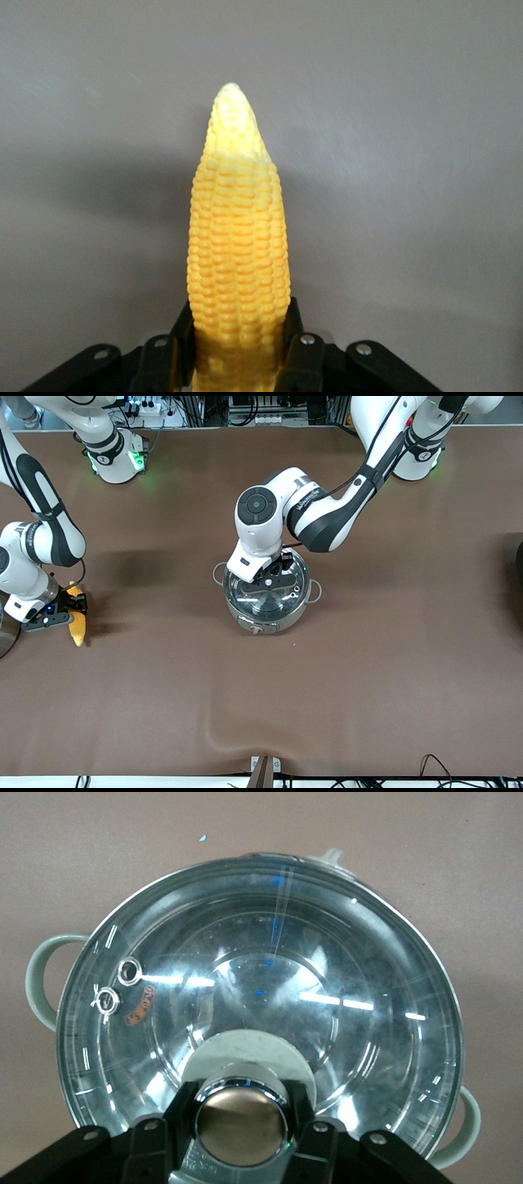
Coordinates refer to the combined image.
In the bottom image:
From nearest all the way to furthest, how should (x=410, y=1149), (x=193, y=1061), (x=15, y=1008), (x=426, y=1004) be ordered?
(x=410, y=1149) < (x=193, y=1061) < (x=426, y=1004) < (x=15, y=1008)

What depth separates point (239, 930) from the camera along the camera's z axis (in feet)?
0.610

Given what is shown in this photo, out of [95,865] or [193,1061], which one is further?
[95,865]

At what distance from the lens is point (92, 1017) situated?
0.191 m

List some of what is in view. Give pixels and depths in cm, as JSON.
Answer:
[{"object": "loop handle", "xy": [39, 982], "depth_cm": 20.3}, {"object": "chrome lid knob", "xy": [242, 1123], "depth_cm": 13.5}]

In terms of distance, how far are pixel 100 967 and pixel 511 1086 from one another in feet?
1.298

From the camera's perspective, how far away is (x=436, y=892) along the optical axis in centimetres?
29.3

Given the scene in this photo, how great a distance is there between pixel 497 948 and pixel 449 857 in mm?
98

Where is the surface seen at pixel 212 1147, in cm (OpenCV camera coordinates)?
(-2.3, 6.8, 13.7)

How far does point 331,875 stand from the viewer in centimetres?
16.5

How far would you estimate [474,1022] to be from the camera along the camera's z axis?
0.315 metres

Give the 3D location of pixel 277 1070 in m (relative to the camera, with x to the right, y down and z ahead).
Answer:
(0.007, 0.039, 0.156)

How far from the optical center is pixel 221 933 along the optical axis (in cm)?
18.7

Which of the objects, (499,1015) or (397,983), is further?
(499,1015)

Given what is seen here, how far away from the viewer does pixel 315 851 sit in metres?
0.290

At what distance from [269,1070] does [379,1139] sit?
0.200ft

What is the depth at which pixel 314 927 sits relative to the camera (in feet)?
0.600

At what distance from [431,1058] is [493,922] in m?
0.190
